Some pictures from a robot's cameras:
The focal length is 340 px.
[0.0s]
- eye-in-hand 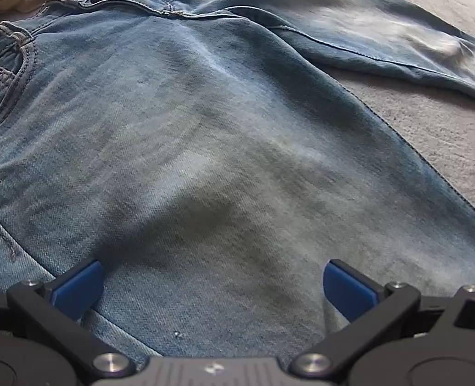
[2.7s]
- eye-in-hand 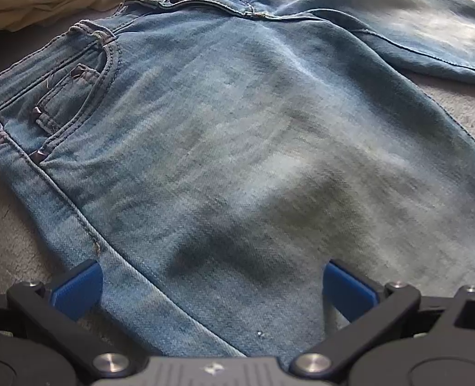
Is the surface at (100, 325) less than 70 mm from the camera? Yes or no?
no

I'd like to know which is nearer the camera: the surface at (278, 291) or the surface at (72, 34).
the surface at (278, 291)

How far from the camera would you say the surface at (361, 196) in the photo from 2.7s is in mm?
around 169 mm

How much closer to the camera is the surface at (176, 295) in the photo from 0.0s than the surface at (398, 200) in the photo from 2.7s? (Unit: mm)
27 mm

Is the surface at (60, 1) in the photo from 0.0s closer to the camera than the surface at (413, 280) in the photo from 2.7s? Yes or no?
no

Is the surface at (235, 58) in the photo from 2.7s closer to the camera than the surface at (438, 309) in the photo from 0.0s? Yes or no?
no

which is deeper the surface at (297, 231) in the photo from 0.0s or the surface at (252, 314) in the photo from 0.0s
the surface at (297, 231) in the photo from 0.0s

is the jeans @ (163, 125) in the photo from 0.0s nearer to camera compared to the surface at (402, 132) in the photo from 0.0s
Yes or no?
yes

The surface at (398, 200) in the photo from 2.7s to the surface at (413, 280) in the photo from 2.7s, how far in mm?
around 44 mm

